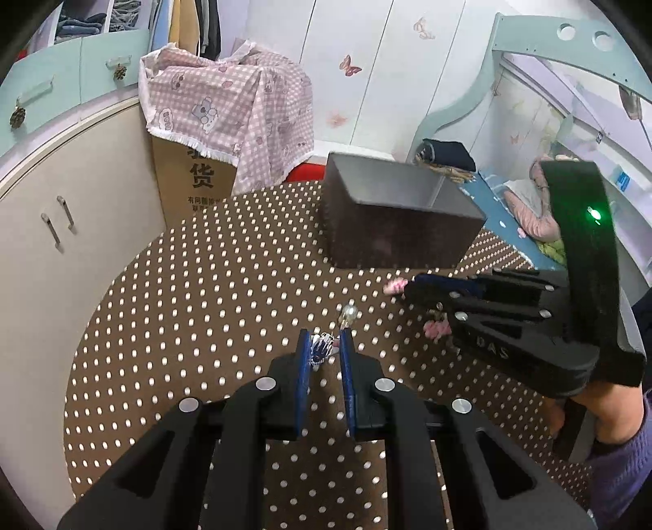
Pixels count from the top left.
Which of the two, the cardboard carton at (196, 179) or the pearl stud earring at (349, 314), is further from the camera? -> cardboard carton
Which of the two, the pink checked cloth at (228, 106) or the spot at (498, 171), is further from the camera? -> spot at (498, 171)
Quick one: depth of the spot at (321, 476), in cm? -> 11
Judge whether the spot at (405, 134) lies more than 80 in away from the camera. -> Nope.
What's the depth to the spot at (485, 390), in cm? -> 16
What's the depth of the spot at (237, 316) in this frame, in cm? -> 17
